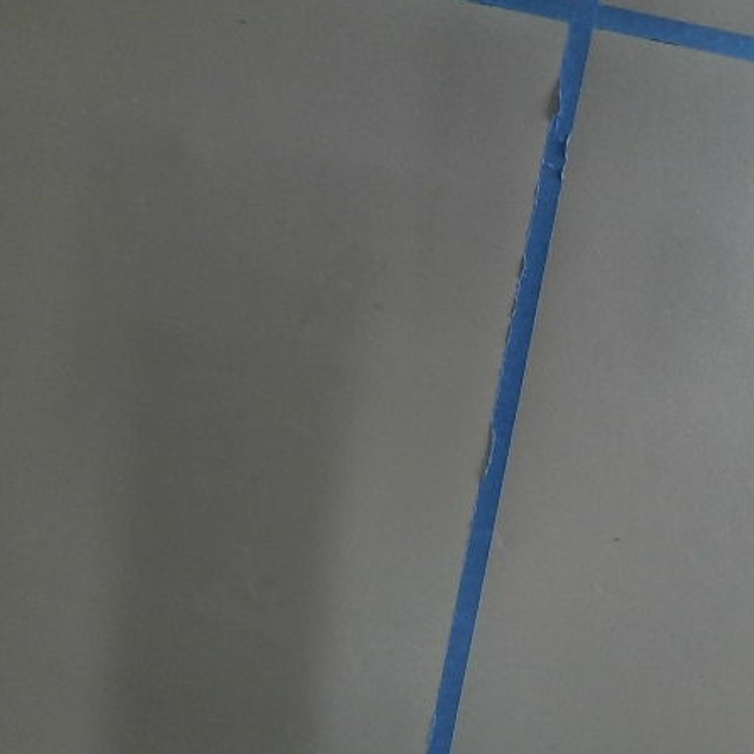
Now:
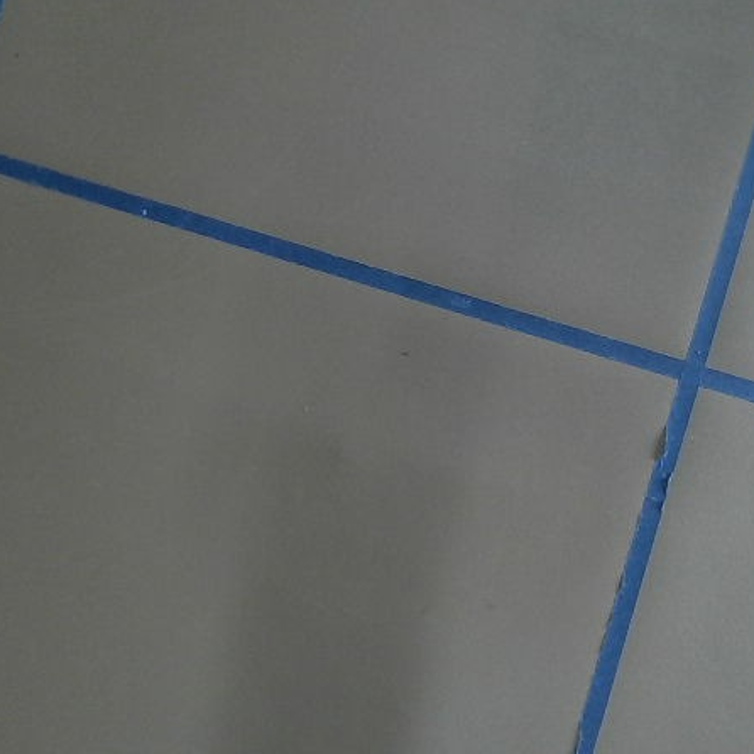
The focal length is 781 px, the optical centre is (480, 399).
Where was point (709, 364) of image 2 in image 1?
[603, 0]
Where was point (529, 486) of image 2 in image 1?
[408, 166]
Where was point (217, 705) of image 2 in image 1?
[87, 450]
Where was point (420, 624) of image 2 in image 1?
[302, 336]
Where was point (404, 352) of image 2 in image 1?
[241, 20]
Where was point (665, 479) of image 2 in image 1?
[562, 142]
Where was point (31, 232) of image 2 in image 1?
out of view
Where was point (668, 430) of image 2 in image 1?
[561, 83]
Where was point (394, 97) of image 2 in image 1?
out of view
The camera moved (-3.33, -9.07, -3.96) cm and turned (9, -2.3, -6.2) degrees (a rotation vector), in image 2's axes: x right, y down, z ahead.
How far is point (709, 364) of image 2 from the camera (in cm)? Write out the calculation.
In image 1: (603, 0)
Lens distortion: small
With the camera's turn undone = (603, 0) rotated by (-9, 2.3, 6.2) degrees = (660, 158)
Parallax in y = 158 - 364 = -206 px
Pixels from centre = 158 - 399 = -241 px
Depth = (focal length · move down - pixels from centre · move ahead) / parallax = (781 · (-9.07) - (-241) · (-3.96)) / (-206) = (-7083.67 - 954.36) / (-206) = -8038.03 / (-206) = 39.0 cm
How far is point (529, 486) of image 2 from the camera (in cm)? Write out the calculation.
In image 1: (408, 166)
Lens distortion: small
With the camera's turn undone = (408, 166) rotated by (-9, 2.3, 6.2) degrees = (460, 290)
Parallax in y = 290 - 486 = -196 px
Pixels from centre = 290 - 399 = -109 px
Depth = (focal length · move down - pixels from centre · move ahead) / parallax = (781 · (-9.07) - (-109) · (-3.96)) / (-196) = (-7083.67 - 431.64) / (-196) = -7515.31 / (-196) = 38.3 cm
